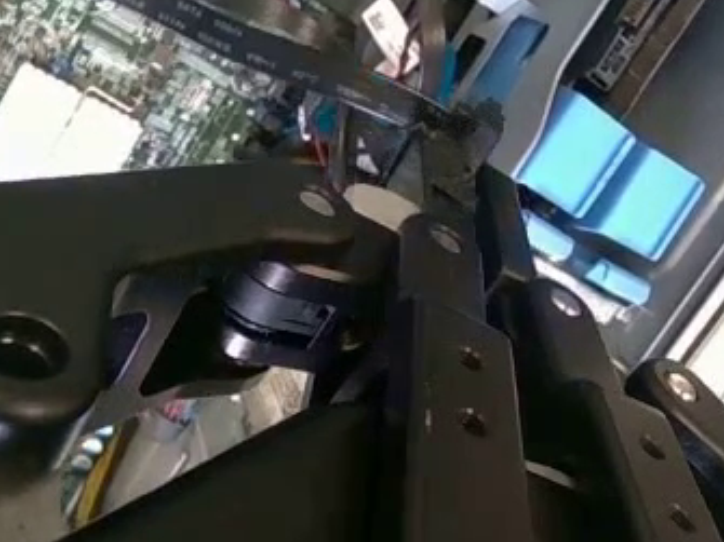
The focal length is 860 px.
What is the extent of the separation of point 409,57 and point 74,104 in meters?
0.118

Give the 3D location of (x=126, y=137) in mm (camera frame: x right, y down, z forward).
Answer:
(-82, -47, 305)

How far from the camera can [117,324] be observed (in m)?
0.096

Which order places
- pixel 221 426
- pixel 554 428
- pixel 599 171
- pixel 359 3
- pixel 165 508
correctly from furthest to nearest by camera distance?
pixel 359 3
pixel 221 426
pixel 599 171
pixel 554 428
pixel 165 508

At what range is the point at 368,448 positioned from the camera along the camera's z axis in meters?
0.086

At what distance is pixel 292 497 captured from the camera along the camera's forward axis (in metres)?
0.076

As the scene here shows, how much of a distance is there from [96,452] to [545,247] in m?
0.220

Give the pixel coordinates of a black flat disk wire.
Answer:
(253, 31)

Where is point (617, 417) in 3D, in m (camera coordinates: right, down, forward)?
(0.028, 0.016, 0.093)

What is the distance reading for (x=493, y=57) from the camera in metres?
0.243

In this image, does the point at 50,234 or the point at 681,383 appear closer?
the point at 50,234

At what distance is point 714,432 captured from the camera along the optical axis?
107 millimetres

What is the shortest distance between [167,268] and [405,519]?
0.126ft

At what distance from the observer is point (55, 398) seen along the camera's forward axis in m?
0.069

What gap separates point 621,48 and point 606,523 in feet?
0.496

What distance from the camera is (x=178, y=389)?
10.4cm

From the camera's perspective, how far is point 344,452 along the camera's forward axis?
3.30 inches

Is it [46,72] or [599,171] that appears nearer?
[599,171]
